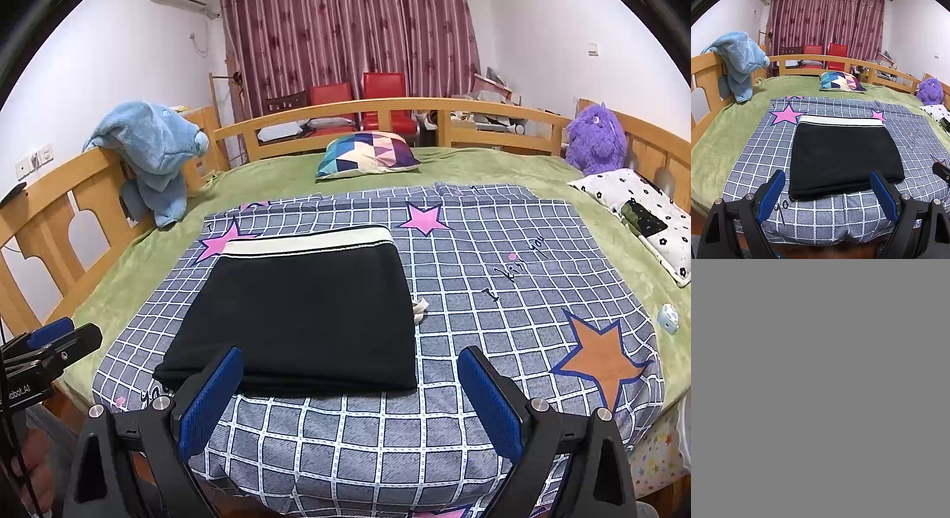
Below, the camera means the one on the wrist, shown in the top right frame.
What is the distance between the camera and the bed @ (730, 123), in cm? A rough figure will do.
49 centimeters.
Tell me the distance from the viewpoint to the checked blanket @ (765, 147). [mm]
386 millimeters.
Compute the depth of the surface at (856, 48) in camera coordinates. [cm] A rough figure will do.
206 centimeters.
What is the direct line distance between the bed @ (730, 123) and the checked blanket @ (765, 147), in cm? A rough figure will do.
30 centimeters.
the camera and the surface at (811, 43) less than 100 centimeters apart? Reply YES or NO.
NO.
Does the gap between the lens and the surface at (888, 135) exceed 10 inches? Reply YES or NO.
YES.
